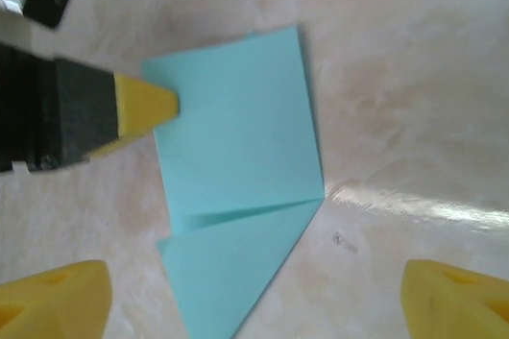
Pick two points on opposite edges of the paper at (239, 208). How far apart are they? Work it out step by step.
Actual size ≈ 14.7 cm
Endpoints: (212, 47), (255, 302)
Size in the image = √((255 − 212)² + (302 − 47)²) = 259 px
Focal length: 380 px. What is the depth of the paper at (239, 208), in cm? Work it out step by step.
Distance = focal length × actual size / size in the image = 380 × 14.7 / 259 = 21.6 cm
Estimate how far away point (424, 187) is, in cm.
16.0
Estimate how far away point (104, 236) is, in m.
0.33
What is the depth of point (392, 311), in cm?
16.0
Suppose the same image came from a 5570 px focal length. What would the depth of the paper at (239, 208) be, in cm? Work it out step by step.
Distance = focal length × actual size / size in the image = 5570 × 14.7 / 259 = 316.1 cm
